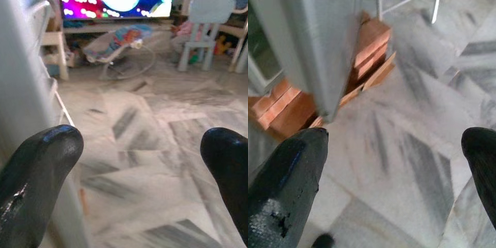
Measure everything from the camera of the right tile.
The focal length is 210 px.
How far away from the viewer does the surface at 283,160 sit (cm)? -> 6.6cm
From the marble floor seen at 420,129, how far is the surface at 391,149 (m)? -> 0.157m
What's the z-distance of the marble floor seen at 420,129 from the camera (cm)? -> 86.3cm
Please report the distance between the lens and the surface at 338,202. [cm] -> 71.0cm
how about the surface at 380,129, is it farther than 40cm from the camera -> Yes
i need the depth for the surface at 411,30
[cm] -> 108.6cm
